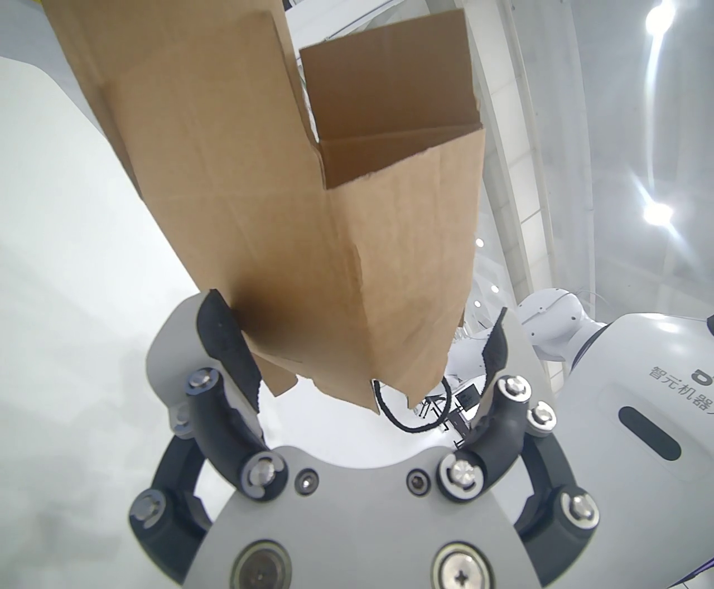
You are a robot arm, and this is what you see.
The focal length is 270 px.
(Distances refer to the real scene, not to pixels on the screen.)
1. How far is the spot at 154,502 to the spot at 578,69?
501.1 cm
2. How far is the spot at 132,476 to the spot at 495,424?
26.3 cm
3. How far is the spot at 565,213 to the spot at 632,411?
538.8 cm
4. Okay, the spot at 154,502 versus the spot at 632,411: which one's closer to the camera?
the spot at 154,502
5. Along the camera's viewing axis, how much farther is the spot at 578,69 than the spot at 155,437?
284.0 cm
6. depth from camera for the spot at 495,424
6.6 cm
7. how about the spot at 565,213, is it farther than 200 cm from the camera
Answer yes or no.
yes
